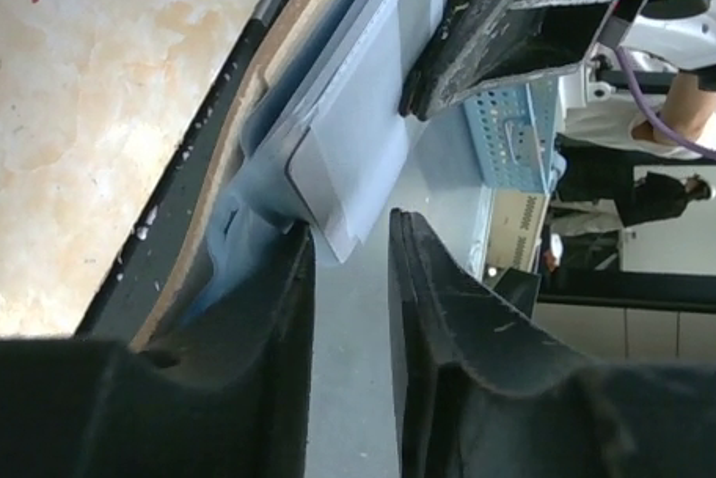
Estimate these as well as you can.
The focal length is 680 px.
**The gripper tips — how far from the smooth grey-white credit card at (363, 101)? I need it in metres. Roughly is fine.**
About 0.03 meters

